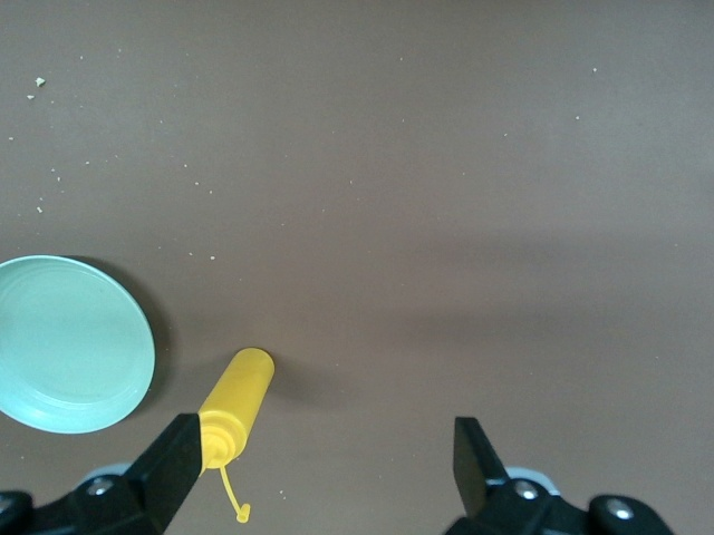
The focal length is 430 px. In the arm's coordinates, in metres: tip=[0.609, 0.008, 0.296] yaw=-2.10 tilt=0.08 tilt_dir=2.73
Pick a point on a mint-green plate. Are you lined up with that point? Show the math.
Mint-green plate: pixel (67, 343)
Spot straight below the gripper: (343, 271)
Error right in the picture ≈ -0.301 m
Error up in the picture ≈ -0.076 m
Picture right, in the arm's axes = (cos(yaw), sin(yaw)) = (cos(-2.10), sin(-2.10)) = (-0.505, -0.863)
Picture up, in the arm's axes = (-sin(yaw), cos(yaw)) = (0.863, -0.505)
Move = error right × picture right + error up × picture up = -0.301 × (-0.505, -0.863) + (-0.076) × (0.863, -0.505) = (0.086, 0.298) m
New position = tip + move = (0.609, 0.008) + (0.086, 0.298) = (0.695, 0.306) m
Length of the move = √(0.086² + 0.298²) = 0.310 m
Lined up (within 0.02 m)? 0.310 ≥ 0.02, so no
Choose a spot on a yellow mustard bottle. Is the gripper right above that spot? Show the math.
Yellow mustard bottle: pixel (237, 401)
Spot straight below the gripper: (343, 271)
Error right in the picture ≈ -0.092 m
Error up in the picture ≈ -0.093 m
Picture right, in the arm's axes = (cos(yaw), sin(yaw)) = (cos(-2.10), sin(-2.10)) = (-0.505, -0.863)
Picture up, in the arm's axes = (-sin(yaw), cos(yaw)) = (0.863, -0.505)
Move = error right × picture right + error up × picture up = -0.092 × (-0.505, -0.863) + (-0.093) × (0.863, -0.505) = (-0.034, 0.126) m
New position = tip + move = (0.609, 0.008) + (-0.034, 0.126) = (0.575, 0.134) m
Length of the move = √((-0.034)² + 0.126²) = 0.131 m
Lined up (within 0.02 m)? 0.131 ≥ 0.02, so no
